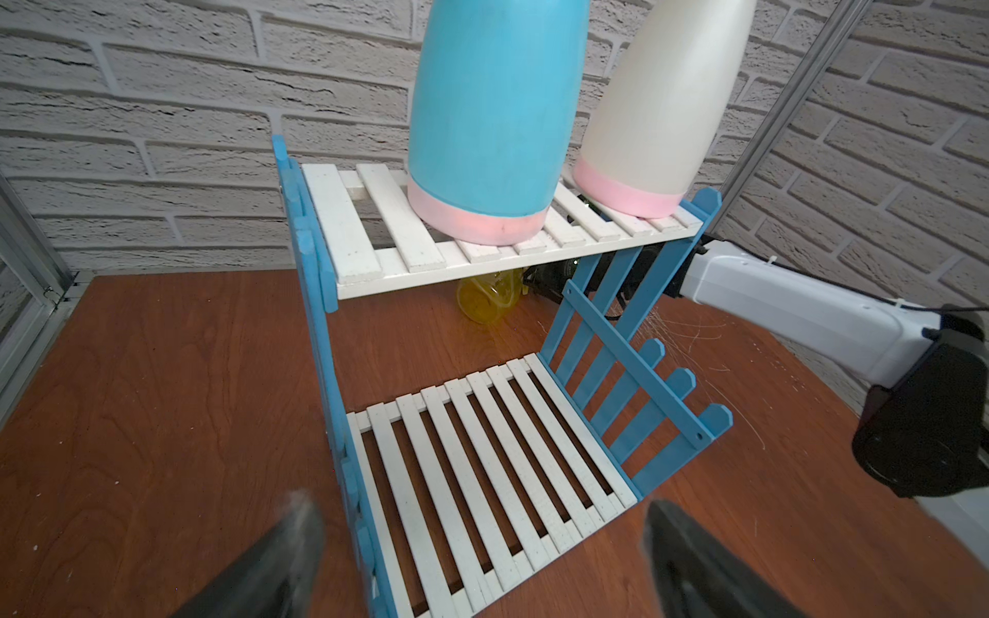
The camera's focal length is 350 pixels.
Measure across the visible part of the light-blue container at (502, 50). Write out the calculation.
True span ≈ 7.4 cm
Edge pixels: (413, 102), (571, 127)
Span in the image = √((571 − 413)² + (127 − 102)²) = 160 px
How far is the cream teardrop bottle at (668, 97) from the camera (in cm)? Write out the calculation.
True span ≈ 7.2 cm
Edge pixels: (615, 72), (719, 121)
Span in the image = √((719 − 615)² + (121 − 72)²) = 115 px
Depth = focal length × true span ÷ span in the image = 350 × 7.2 ÷ 115 = 21.9 cm
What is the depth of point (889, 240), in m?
0.581
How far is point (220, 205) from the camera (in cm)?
48.6
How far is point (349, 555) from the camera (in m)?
0.313
